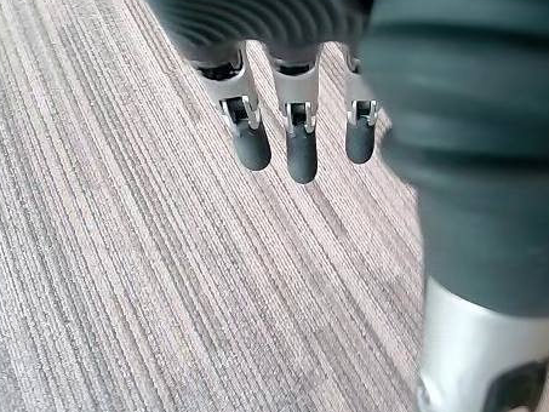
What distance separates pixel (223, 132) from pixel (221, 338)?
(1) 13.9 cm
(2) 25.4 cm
2
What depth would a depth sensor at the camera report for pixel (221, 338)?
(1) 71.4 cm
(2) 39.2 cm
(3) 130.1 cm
2
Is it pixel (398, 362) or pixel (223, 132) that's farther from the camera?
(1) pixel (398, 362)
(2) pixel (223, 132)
2
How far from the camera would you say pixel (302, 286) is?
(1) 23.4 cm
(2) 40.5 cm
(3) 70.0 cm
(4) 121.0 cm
2
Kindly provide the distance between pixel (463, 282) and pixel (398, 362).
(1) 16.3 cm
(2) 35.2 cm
2
